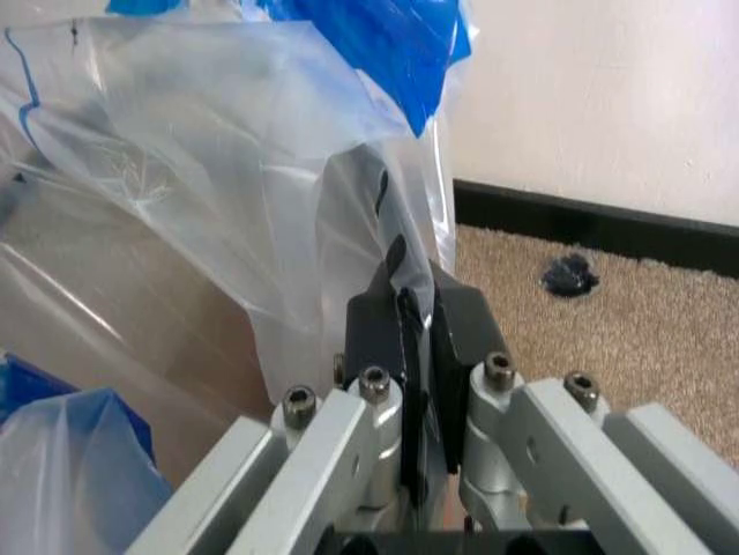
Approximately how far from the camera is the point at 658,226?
1.340ft

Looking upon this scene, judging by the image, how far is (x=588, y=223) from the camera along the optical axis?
0.438 meters

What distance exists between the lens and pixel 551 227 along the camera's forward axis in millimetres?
460

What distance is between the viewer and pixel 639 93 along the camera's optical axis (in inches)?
13.60

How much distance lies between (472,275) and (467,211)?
0.068m

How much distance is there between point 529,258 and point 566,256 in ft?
0.138

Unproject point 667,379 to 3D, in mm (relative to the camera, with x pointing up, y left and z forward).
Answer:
(-75, -304, 373)

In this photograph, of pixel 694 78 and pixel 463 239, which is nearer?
pixel 694 78

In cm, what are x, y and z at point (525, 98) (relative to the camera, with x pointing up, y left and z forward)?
(13.9, -16.6, 38.6)

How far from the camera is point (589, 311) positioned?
1.381 ft

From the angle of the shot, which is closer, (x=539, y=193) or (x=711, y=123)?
(x=711, y=123)

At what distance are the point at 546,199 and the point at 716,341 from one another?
197mm

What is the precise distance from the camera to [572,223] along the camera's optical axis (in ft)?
1.463

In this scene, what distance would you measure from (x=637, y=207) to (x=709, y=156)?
0.068 metres

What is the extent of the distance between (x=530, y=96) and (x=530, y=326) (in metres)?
0.185

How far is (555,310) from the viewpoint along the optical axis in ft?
1.406

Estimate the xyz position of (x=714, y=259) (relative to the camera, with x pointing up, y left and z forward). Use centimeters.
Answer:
(1.6, -38.1, 40.7)

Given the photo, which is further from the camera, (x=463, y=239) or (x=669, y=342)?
(x=463, y=239)

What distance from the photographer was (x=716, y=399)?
35.7cm

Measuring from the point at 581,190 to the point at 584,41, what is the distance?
0.427 ft

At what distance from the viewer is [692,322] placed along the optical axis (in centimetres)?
39.7
